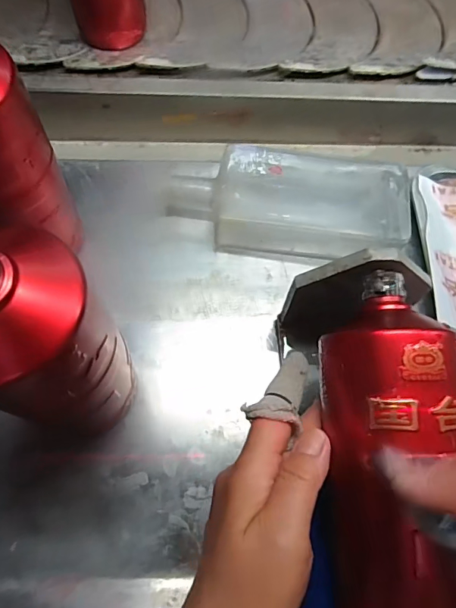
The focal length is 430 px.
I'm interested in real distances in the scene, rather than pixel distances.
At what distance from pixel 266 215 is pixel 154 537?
27.6 centimetres

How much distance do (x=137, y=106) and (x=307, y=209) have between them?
0.723ft

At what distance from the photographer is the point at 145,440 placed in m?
0.347

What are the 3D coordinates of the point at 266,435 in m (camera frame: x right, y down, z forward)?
(0.021, 0.072, 0.235)

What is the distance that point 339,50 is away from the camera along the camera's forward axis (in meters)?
0.487

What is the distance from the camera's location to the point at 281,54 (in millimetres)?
480

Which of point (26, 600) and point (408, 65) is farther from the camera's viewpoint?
point (408, 65)

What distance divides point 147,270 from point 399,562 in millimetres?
299

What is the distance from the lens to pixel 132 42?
475mm

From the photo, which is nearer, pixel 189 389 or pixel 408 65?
pixel 189 389

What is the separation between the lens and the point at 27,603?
298 mm

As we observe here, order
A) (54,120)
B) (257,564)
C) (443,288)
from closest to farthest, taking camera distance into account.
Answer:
(257,564) → (443,288) → (54,120)

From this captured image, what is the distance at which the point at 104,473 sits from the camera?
335 mm

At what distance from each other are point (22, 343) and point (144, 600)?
22.4cm

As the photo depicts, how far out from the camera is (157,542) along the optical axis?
319 mm

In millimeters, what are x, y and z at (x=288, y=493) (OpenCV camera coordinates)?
(29, 91, 207)

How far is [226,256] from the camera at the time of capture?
41.9cm

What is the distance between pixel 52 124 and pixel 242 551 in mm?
445

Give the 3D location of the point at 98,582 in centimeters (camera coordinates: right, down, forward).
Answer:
(-9.2, 19.8, 30.5)

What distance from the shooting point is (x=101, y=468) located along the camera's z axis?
1.103ft

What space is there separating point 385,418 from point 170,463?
0.603ft

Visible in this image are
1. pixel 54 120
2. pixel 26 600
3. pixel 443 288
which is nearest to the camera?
pixel 26 600

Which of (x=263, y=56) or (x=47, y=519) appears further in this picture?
(x=263, y=56)
